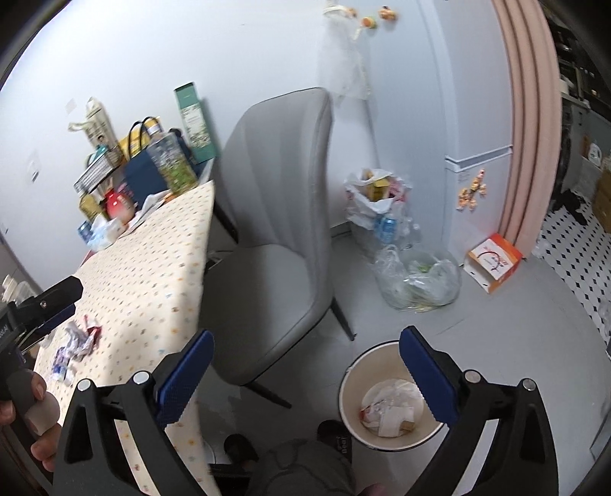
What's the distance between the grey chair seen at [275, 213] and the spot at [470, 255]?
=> Roughly 35.0 in in a straight line.
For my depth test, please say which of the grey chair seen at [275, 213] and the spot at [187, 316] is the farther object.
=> The grey chair seen at [275, 213] is deeper.
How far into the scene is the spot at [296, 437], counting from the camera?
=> The depth is 27.6 in.
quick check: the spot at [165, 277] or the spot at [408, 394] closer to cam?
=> The spot at [165, 277], I think.
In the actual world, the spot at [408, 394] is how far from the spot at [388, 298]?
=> Best guess: 18.4 in.
